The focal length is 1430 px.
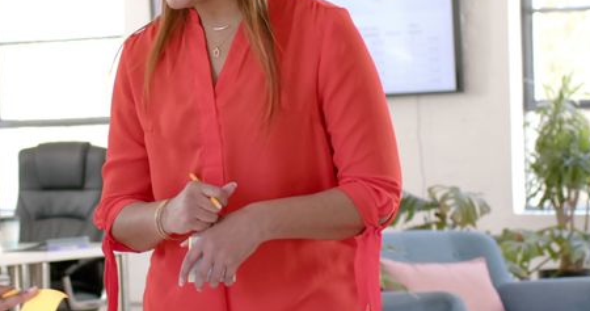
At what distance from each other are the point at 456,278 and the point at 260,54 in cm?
344

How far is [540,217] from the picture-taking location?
710 centimetres

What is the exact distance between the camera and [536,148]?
6.62m

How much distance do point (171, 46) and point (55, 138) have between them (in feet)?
21.0

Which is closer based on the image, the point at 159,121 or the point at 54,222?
the point at 159,121

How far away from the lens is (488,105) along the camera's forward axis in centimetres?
716

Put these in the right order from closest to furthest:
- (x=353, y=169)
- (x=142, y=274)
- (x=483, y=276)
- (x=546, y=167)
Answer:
(x=353, y=169), (x=483, y=276), (x=546, y=167), (x=142, y=274)

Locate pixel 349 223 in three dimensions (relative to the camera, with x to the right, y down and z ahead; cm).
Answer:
(8, 10, 207)

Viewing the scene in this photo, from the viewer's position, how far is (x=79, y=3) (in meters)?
8.42

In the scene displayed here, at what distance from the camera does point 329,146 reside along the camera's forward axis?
2155 mm

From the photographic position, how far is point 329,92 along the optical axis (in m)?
2.12

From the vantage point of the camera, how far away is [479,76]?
7175mm

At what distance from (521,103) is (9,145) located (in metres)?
3.17

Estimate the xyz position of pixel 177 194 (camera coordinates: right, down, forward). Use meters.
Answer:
(-0.17, 0.06, 2.06)

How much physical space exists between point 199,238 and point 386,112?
1.22ft

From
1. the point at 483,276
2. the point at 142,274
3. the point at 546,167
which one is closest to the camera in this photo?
the point at 483,276

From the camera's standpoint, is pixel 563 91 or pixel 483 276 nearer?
pixel 483 276

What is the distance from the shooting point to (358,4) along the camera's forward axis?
742cm

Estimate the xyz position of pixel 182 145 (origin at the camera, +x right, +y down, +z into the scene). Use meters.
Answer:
(-0.17, -0.02, 2.15)

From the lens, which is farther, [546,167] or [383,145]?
[546,167]

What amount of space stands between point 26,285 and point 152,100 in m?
4.32

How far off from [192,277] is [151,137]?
0.29 meters

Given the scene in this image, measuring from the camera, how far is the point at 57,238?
22.5 feet
